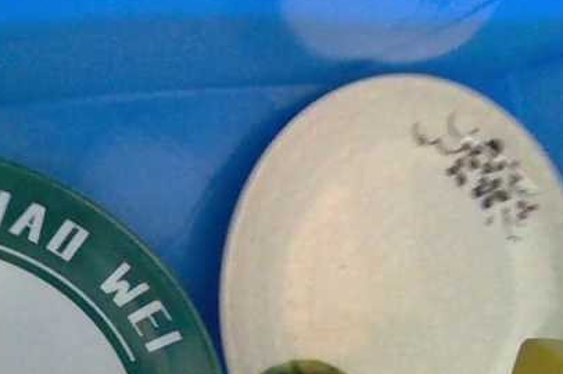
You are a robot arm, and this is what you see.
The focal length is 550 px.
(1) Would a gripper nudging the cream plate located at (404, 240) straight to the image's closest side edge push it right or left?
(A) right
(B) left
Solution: (A) right
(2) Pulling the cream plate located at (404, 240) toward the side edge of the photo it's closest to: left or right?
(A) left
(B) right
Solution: (B) right
